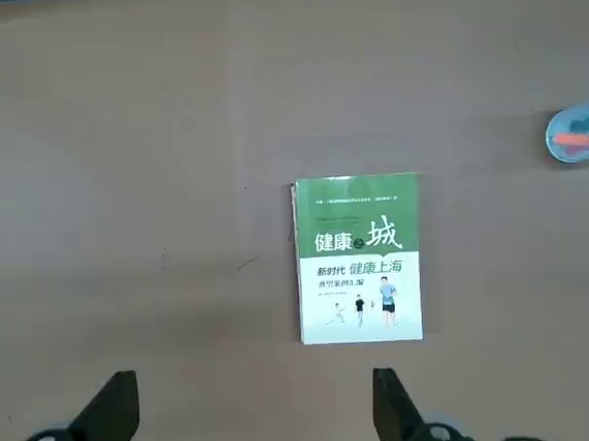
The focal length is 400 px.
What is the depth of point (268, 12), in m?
0.600
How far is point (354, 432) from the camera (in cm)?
62.6
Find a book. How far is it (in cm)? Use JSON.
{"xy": [356, 224], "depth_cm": 56.8}
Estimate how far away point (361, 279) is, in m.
0.571
